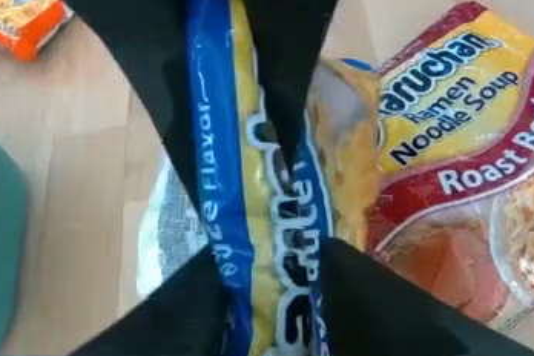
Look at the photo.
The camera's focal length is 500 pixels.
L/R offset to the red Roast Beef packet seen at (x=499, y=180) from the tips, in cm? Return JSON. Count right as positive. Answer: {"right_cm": 9}
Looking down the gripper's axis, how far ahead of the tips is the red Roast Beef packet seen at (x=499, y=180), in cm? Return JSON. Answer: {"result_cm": 7}
